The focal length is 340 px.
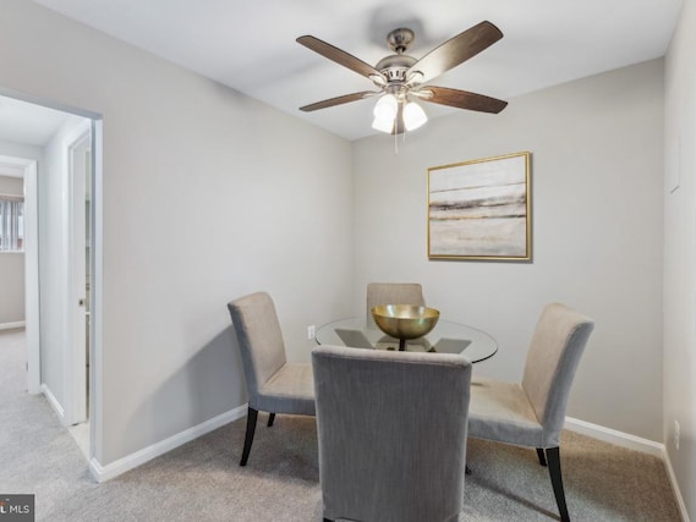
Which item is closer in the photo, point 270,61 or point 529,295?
point 270,61

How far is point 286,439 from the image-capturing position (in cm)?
219

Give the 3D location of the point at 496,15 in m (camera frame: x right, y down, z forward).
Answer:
(0.71, -1.18, 1.66)

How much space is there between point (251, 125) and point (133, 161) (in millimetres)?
931

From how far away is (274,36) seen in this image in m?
1.80

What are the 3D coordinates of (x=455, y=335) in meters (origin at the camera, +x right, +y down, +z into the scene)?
(0.66, 0.46, 2.09)

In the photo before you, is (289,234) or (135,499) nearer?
(135,499)

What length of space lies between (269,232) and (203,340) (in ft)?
3.06

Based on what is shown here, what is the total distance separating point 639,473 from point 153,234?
3.01m

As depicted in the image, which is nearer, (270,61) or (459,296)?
(270,61)

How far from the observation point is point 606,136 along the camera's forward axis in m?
2.21

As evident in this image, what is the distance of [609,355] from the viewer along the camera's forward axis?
7.27 ft

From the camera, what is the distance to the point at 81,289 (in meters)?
2.35

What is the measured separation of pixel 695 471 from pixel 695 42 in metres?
1.70

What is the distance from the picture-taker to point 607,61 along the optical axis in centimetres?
208

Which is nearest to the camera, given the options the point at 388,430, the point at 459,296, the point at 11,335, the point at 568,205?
the point at 388,430

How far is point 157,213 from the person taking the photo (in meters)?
1.97

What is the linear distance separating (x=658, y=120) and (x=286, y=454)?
2.97m

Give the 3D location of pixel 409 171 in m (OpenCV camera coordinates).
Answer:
(0.55, -0.81, 3.09)

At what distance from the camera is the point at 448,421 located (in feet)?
3.57

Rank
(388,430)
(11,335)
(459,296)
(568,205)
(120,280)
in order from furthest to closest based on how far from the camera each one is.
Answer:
(11,335) → (459,296) → (568,205) → (120,280) → (388,430)

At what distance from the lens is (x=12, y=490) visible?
1677 millimetres

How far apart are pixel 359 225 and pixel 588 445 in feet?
7.98
